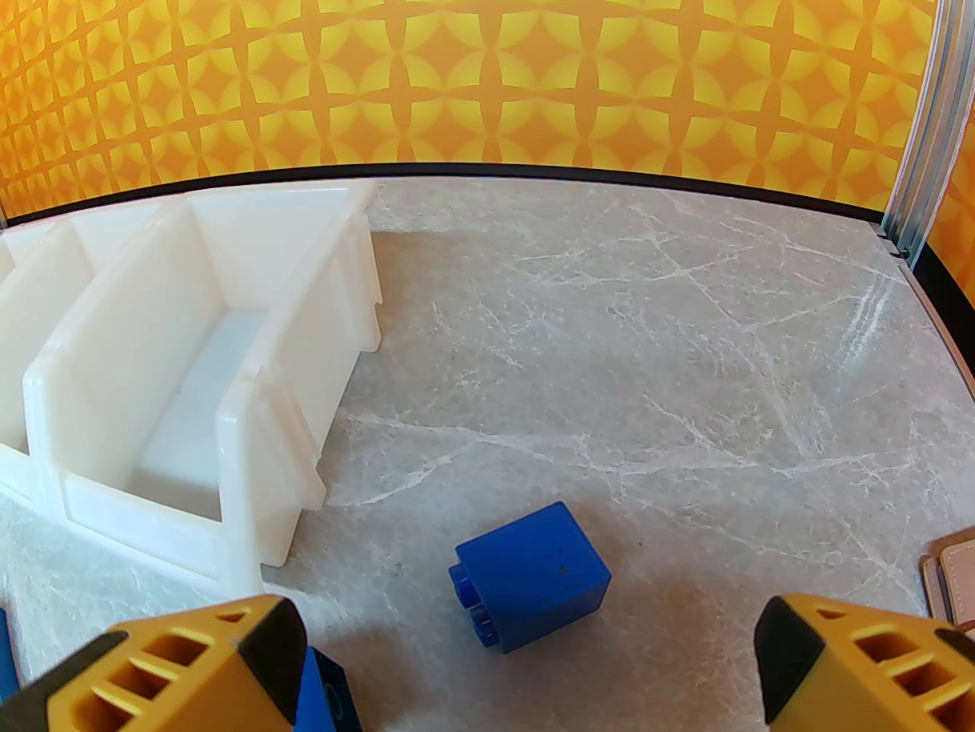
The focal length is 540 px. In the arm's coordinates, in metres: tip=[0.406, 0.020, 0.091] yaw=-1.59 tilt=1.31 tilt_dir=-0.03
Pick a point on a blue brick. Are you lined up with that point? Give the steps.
Blue brick: pixel (531, 572)
Where the gripper would land if it went straight down: (516, 700)
Error right in the picture ≈ 0.004 m
Error up in the picture ≈ 0.035 m
Picture right, in the arm's axes = (cos(yaw), sin(yaw)) = (cos(-1.59), sin(-1.59)) = (-0.019, -1.000)
Picture up, in the arm's axes = (-sin(yaw), cos(yaw)) = (1.000, -0.019)
Move = error right × picture right + error up × picture up = 0.004 × (-0.019, -1.000) + 0.035 × (1.000, -0.019) = (0.035, -0.005) m
New position = tip + move = (0.406, 0.020) + (0.035, -0.005) = (0.441, 0.015) m
Length of the move = √(0.035² + (-0.005)²) = 0.035 m
Lined up (within 0.02 m)? 0.035 ≥ 0.02, so no
